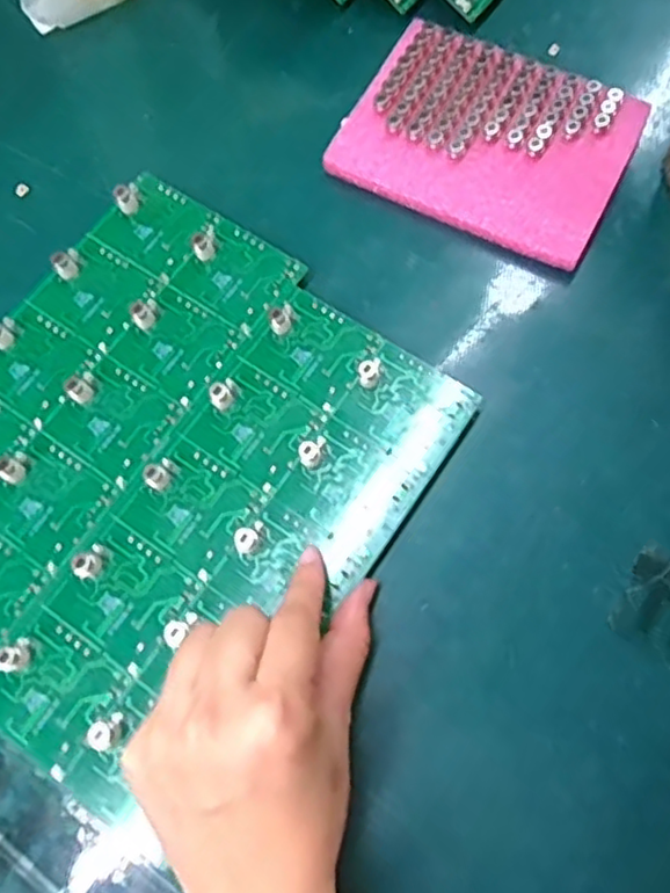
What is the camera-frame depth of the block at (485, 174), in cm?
38.7
